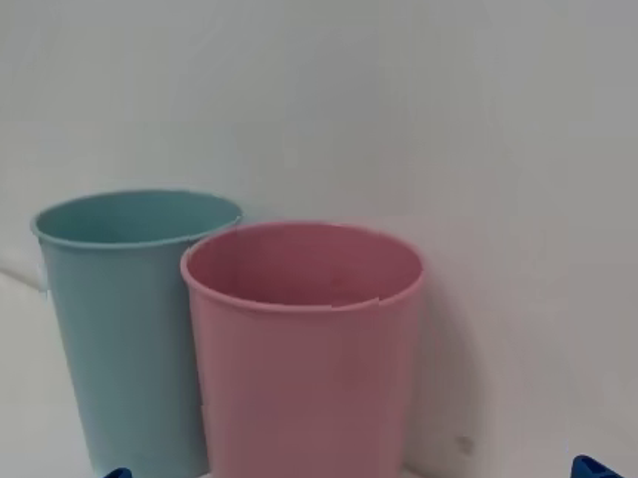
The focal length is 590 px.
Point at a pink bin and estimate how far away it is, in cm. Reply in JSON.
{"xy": [304, 364], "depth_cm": 34.2}
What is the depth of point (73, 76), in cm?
62.6
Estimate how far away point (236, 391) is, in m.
0.36
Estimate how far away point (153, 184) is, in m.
0.61
